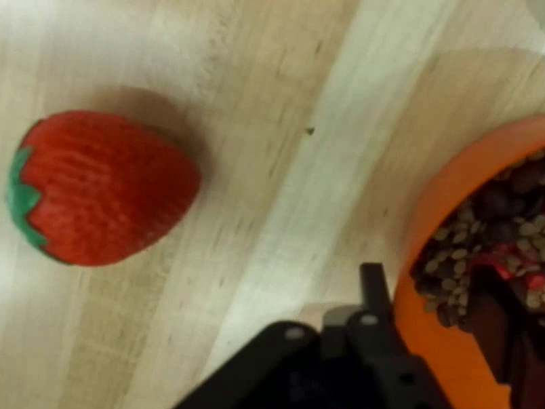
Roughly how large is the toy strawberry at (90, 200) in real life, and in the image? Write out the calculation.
Actual size: about 4.5 cm
Edge pixels: (58, 260), (134, 121)
Apparent size = sqrt((134 - 58)^2 + (260 - 121)^2) = 158 px
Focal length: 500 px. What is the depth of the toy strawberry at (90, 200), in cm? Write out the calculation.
Distance = focal length * actual size / apparent size = 500 * 4.5 / 158 = 14.2 cm
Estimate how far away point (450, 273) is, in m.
0.186
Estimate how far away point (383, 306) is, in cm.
13.4
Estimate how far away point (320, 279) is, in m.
0.194
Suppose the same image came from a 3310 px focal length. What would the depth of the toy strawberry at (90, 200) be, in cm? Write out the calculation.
Distance = focal length * actual size / apparent size = 3310 * 4.5 / 158 = 94.3 cm
